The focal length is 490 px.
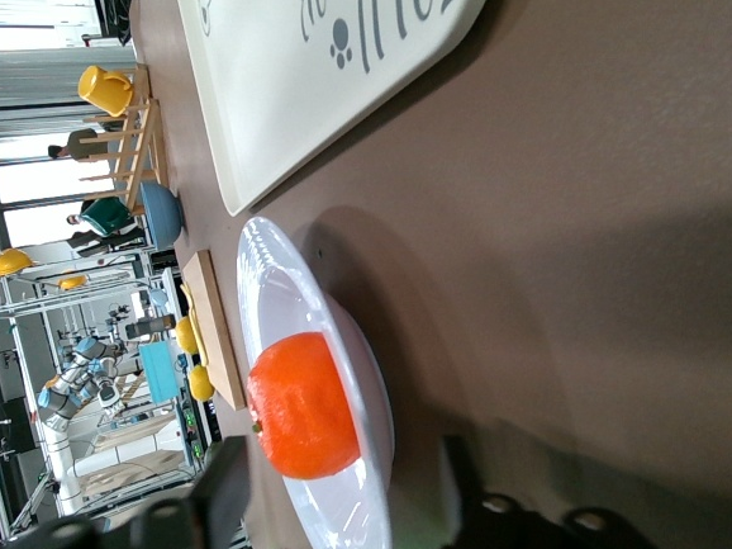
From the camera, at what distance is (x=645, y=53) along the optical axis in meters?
0.096

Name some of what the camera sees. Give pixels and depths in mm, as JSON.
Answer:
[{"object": "orange", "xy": [300, 405], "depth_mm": 225}]

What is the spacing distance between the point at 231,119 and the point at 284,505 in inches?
18.20

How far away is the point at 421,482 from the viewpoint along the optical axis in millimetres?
230

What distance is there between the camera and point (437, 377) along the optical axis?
197 mm

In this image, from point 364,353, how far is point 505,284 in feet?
0.312

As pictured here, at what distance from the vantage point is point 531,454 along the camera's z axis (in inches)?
6.05

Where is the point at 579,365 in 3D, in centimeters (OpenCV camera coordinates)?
(5.7, 2.4, 12.8)

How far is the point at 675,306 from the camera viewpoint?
10.1 cm

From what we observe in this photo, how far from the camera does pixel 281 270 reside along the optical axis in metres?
0.274

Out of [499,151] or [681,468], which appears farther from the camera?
[499,151]

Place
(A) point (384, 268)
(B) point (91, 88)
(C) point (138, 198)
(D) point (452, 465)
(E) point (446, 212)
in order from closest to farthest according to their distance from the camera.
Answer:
(D) point (452, 465) < (E) point (446, 212) < (A) point (384, 268) < (B) point (91, 88) < (C) point (138, 198)

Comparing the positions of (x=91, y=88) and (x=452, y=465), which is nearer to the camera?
(x=452, y=465)

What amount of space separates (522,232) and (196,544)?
109 millimetres

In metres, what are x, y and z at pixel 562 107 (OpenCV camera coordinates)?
(0.047, -0.040, 0.116)

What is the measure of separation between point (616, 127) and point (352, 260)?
0.523 ft

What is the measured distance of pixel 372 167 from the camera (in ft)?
0.687

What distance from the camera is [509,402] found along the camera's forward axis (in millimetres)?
159
